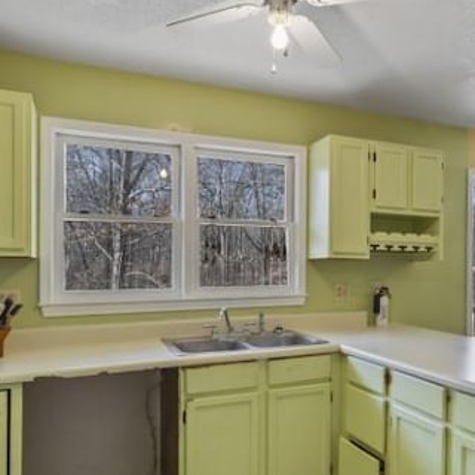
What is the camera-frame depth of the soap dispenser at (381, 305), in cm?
329.7
